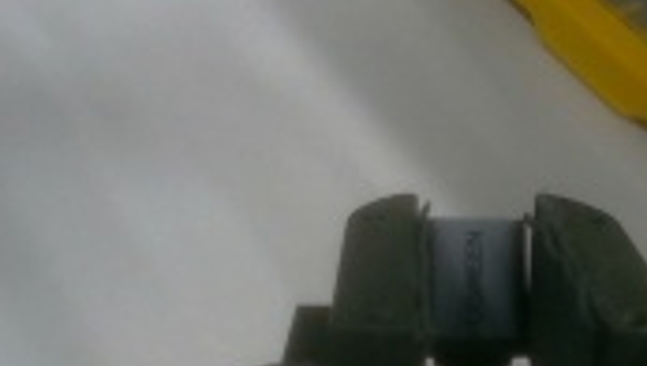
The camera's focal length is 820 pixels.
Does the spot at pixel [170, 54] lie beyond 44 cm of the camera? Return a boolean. false
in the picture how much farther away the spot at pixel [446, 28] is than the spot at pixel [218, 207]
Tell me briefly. The spot at pixel [446, 28] sits 6.2 cm further back.
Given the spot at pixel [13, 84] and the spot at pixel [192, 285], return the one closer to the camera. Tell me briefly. The spot at pixel [192, 285] is closer.
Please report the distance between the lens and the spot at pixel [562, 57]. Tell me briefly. Estimated at 32.0 cm.
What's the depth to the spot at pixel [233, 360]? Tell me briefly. Roughly 23.8 cm.
